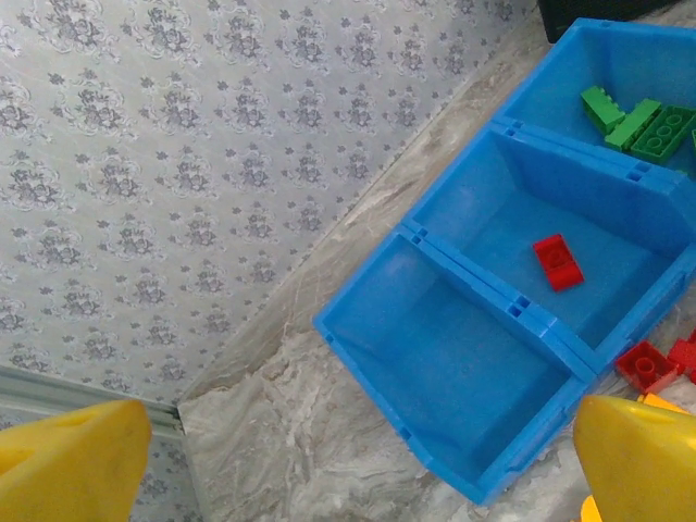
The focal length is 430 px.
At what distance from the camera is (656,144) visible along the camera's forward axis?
1.503 feet

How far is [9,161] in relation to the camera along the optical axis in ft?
1.52

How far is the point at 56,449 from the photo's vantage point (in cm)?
6.8

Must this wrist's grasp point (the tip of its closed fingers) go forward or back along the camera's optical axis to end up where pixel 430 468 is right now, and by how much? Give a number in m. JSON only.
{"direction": "forward", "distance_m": 0.256}

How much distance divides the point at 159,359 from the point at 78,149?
0.35m

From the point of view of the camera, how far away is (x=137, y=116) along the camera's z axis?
503 millimetres

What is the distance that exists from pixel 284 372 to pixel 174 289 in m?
0.21

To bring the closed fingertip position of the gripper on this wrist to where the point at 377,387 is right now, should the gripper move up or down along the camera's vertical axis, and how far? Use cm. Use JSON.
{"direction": "down", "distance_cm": 8.6}

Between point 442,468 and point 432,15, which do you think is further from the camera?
point 432,15

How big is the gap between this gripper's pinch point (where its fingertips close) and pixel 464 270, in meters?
0.34

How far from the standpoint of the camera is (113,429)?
0.08m

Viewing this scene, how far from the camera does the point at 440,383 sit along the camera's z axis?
0.49m

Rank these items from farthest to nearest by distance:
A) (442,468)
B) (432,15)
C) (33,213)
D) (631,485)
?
(432,15)
(33,213)
(442,468)
(631,485)

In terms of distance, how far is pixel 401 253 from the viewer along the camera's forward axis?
19.34 inches

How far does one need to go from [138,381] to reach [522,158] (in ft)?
2.17

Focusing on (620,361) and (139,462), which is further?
(620,361)

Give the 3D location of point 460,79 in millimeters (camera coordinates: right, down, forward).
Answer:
(179, -303, 708)

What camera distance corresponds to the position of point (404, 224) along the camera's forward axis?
479 millimetres

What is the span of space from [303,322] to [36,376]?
0.38 m

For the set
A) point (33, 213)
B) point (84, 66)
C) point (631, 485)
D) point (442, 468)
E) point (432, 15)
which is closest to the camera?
point (631, 485)

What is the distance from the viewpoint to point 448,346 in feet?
1.64

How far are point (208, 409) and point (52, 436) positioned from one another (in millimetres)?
670

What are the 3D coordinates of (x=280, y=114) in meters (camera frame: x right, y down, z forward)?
(-0.101, -0.203, 0.588)

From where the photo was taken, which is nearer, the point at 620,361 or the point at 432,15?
the point at 620,361

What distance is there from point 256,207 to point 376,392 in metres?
0.36

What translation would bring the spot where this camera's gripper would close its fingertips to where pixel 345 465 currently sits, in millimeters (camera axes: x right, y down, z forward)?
(-11, 210, 416)

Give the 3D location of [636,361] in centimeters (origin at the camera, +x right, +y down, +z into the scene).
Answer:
(24.2, 8.5, 36.1)
